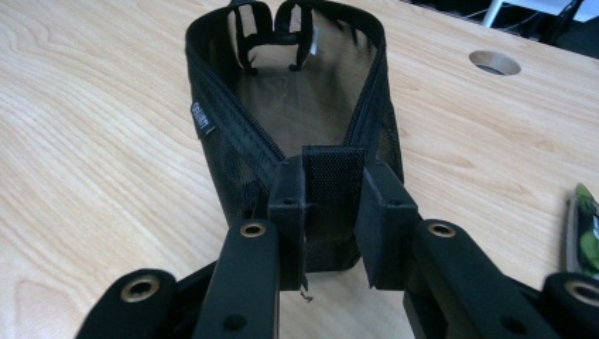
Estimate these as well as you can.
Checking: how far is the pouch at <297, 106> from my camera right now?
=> 0.246 meters
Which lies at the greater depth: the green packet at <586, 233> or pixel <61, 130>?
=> Pixel <61, 130>
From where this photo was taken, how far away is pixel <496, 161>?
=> 0.216 meters
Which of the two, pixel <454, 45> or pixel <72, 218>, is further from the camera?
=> Pixel <454, 45>
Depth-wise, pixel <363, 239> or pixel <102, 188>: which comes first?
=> Pixel <363, 239>
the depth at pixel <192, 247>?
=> 0.162 meters
